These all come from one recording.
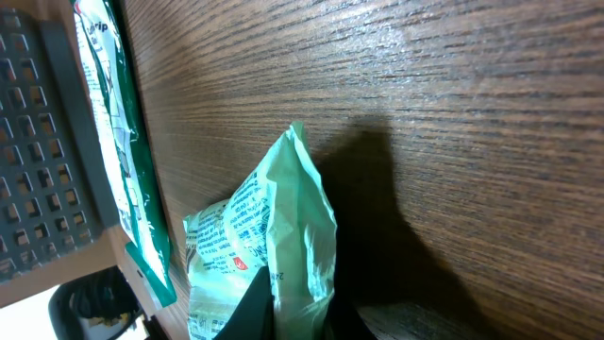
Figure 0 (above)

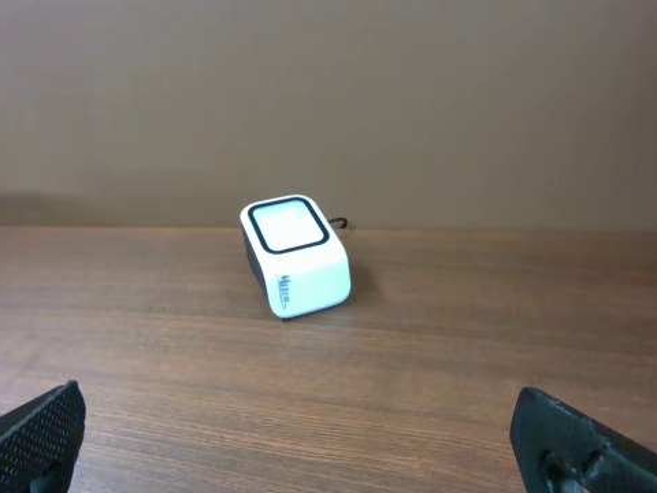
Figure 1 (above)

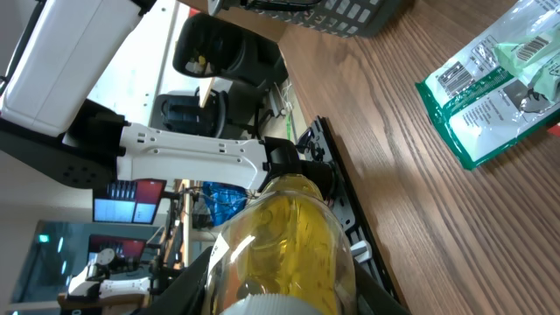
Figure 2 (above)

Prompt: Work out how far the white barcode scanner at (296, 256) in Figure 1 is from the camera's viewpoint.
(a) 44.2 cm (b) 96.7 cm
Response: a

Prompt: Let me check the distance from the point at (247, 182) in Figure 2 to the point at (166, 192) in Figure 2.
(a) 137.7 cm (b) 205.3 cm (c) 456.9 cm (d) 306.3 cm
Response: a

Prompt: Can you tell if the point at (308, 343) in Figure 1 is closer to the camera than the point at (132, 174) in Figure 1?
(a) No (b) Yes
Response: b

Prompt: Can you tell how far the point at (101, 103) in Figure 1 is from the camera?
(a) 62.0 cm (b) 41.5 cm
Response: a

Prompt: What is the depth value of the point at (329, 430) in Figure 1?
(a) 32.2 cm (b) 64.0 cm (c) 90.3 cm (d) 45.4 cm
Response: a

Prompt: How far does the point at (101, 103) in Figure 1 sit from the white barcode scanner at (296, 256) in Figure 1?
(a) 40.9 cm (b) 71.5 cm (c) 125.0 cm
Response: a

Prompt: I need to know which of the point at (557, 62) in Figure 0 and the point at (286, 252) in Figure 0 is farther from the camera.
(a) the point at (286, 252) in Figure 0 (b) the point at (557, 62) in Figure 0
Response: a

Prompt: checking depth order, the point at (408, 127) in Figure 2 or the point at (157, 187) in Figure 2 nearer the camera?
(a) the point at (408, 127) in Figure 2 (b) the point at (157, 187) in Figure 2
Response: a

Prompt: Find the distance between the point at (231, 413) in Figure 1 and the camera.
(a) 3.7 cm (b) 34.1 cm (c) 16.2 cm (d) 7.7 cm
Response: b

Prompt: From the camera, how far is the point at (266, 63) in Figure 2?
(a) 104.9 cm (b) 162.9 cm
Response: b

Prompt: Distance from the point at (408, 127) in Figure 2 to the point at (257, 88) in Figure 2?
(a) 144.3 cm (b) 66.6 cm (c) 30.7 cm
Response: a

